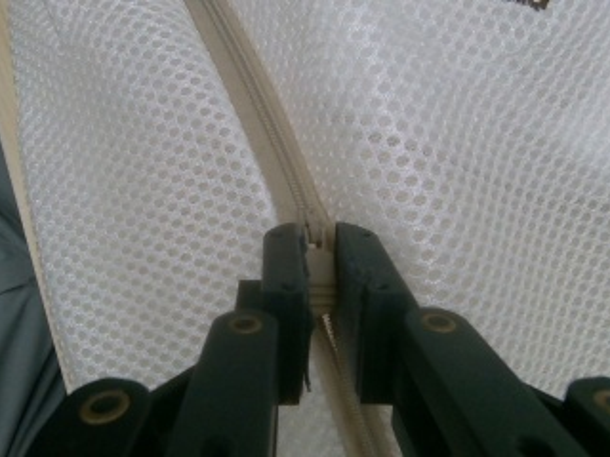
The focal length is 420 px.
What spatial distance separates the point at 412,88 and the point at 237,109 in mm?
56

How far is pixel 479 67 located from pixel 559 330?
83 mm

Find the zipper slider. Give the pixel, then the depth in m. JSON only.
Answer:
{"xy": [315, 250], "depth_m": 0.097}

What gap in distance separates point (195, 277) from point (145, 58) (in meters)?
0.06

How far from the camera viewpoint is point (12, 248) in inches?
8.48

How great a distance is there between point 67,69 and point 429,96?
117 mm

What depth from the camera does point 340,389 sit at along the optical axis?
0.09 meters

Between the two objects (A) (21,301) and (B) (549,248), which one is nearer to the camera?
(B) (549,248)

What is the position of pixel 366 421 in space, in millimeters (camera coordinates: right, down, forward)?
(14, 43, 93)

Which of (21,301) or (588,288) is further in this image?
(21,301)

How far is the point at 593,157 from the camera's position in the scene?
0.14 metres

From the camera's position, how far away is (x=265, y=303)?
73 mm

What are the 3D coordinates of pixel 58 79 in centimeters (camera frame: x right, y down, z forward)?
(-8.2, -5.0, 13.2)

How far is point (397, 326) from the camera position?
2.90 inches

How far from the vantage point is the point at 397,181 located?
0.12 meters

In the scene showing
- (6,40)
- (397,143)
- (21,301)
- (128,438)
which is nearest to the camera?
(128,438)

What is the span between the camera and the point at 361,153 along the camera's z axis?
0.402 ft

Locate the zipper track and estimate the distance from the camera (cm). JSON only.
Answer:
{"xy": [246, 90], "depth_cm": 10.8}

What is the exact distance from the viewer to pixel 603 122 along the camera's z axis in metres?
0.14
